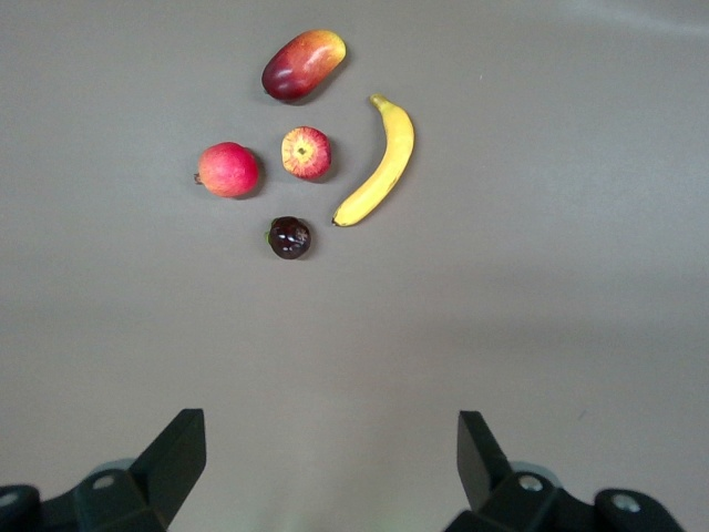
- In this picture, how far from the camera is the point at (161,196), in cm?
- Around 64.7 centimeters.
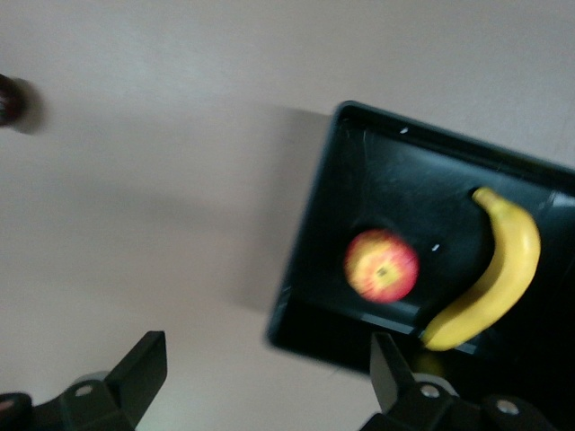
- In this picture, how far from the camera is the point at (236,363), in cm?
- Around 46.7 centimeters.
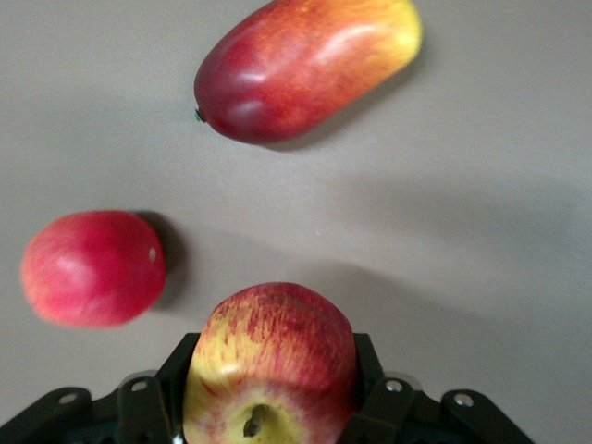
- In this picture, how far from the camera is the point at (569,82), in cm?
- Around 19.3 centimeters.
